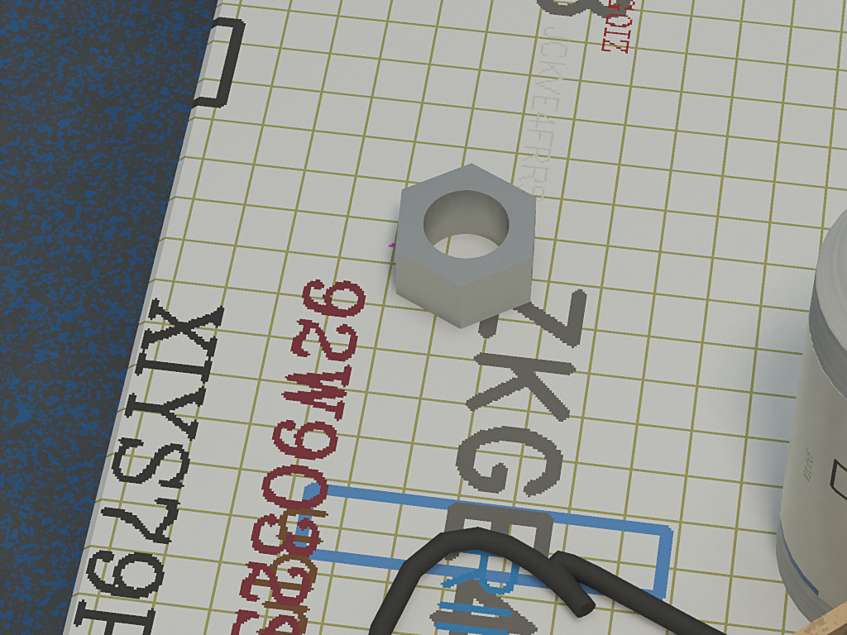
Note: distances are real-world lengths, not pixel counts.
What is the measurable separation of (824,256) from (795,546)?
10.1 centimetres

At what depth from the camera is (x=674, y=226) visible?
97.0cm

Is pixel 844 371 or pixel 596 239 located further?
pixel 596 239

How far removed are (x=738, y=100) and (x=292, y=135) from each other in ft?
0.438

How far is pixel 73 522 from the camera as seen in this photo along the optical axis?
1.924 meters

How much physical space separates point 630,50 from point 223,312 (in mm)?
155

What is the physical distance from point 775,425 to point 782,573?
0.050 m

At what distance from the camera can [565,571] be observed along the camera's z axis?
0.894m

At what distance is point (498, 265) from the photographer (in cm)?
93.6

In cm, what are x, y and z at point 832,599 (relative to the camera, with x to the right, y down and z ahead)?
(10.7, 7.4, 87.3)

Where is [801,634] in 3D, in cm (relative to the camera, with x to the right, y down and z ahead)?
(8.5, 7.1, 75.0)

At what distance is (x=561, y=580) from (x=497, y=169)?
146 mm

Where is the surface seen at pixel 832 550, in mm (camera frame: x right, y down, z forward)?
(105, 60, 857)

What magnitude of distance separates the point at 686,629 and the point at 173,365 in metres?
0.167

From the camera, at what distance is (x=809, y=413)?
83.3cm

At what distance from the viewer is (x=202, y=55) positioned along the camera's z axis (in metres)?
2.133

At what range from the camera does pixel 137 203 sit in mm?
2062

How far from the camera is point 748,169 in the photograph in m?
0.982

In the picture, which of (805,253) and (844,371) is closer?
(844,371)

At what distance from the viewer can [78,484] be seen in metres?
1.939
